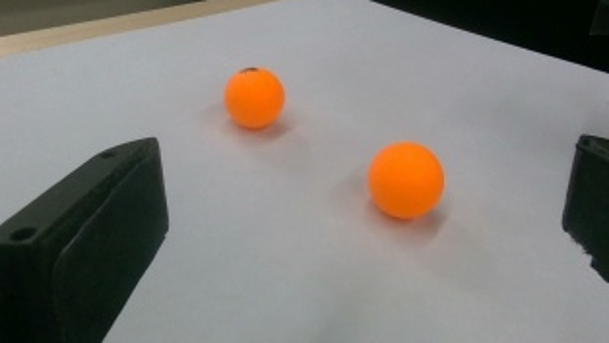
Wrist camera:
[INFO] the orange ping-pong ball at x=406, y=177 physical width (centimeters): 3.7
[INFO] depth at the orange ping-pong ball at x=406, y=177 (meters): 0.207
